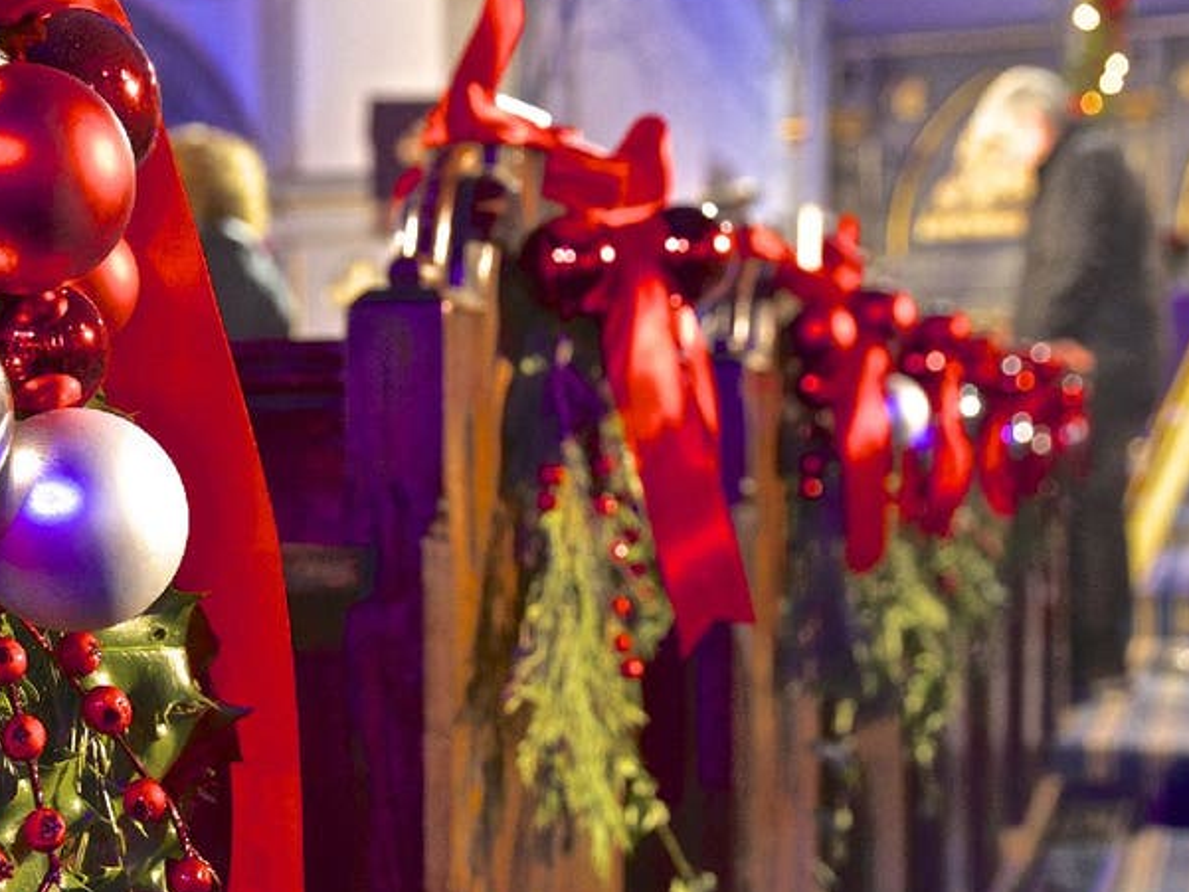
In reality, the silver bauble at (82, 523) is 6.8 centimetres wide.
In camera coordinates, the red bauble at (22, 178) has a depth of 109.1 centimetres.
